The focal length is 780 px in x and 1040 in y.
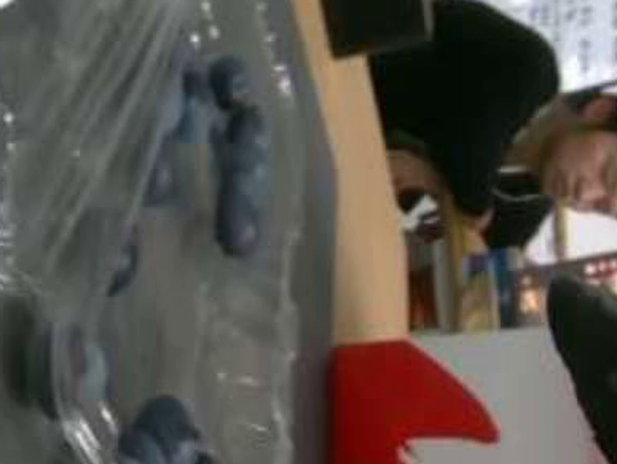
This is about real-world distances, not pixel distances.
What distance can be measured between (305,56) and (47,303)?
0.38 meters

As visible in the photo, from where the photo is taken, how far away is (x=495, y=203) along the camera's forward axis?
1.92 meters

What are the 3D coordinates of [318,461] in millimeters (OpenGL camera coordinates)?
(4, -98, -450)

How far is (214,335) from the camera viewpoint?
0.965 feet

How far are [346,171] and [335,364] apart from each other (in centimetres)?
18.2

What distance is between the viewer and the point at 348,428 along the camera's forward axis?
46.8 centimetres

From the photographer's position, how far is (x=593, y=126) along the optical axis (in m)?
1.83

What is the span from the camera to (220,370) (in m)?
0.29

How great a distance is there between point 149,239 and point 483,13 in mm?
1764

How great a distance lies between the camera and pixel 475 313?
5.343ft

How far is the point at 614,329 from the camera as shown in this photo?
0.11 m

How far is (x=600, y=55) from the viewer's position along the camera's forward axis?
2943mm

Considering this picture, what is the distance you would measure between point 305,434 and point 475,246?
4.814 ft

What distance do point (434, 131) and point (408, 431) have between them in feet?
4.64

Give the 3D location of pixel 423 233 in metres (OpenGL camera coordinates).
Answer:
(0.246, -0.005, -1.836)

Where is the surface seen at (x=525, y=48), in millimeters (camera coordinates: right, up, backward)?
(471, 306, -1886)

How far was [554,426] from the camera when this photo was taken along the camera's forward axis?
0.44 m
